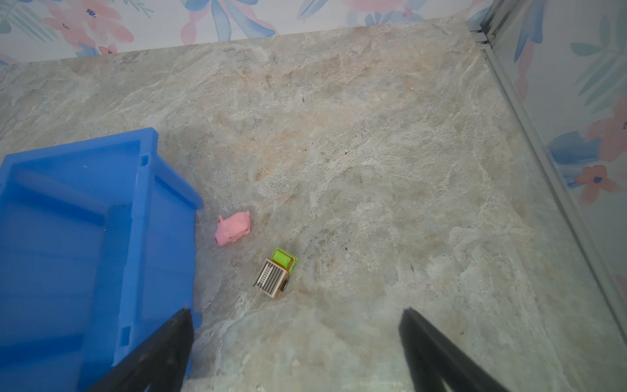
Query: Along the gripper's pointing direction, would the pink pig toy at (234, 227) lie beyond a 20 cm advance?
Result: no
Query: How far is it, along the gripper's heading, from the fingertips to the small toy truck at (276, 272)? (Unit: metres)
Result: 0.11 m
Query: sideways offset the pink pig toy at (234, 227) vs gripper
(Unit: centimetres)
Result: left by 7 cm
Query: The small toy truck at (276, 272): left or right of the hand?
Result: left
